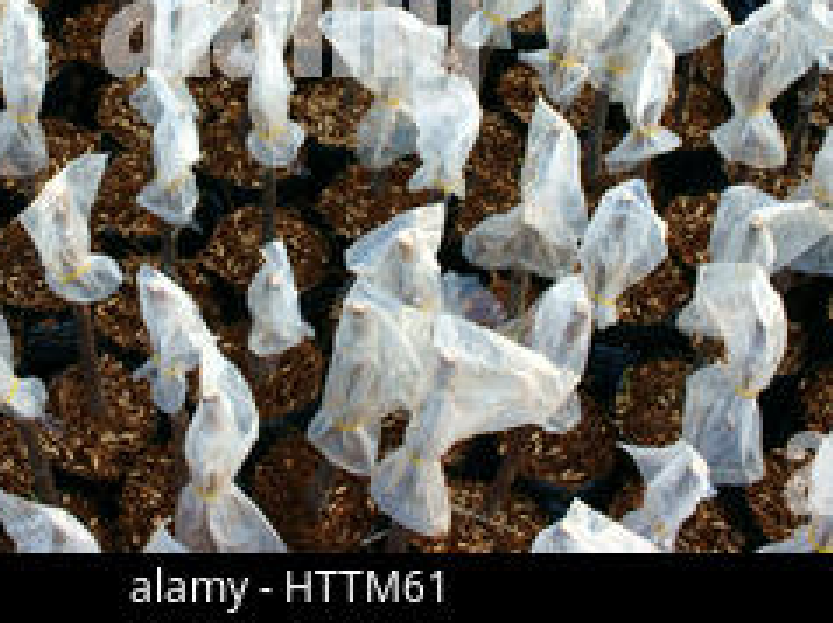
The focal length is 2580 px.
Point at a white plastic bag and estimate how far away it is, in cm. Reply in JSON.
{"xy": [740, 369], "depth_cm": 243.1}
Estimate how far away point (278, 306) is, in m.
2.451
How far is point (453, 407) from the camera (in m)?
2.302
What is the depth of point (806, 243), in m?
2.568
